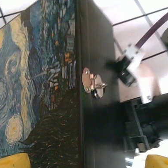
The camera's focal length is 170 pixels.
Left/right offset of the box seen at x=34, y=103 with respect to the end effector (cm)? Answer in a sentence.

I need to move sideways to line up with the box seen at x=34, y=103, and the move is 4.9 cm to the left.

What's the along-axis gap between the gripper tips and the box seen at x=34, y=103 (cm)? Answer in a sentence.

Moving straight along its axis, the tool tip reaches the level of the box seen at x=34, y=103 after 7.3 cm.

